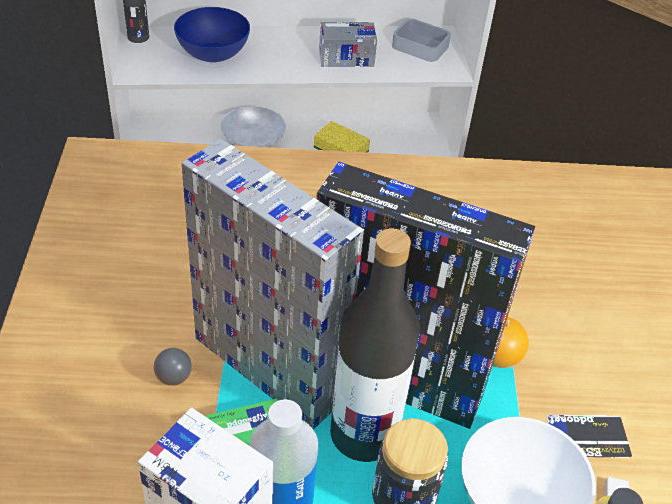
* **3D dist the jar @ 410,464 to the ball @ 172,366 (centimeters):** 30
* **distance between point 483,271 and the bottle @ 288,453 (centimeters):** 25
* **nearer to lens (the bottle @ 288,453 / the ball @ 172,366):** bottle
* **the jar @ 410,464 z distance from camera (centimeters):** 85
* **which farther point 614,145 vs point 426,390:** point 614,145
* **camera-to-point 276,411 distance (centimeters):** 81
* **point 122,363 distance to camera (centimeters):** 104
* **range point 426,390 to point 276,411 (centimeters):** 24
